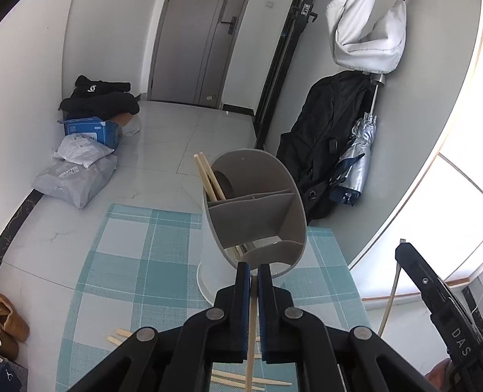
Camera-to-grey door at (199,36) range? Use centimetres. 187.8 cm.
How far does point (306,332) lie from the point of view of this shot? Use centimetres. 5.6 cm.
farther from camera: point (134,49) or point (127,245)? Point (134,49).
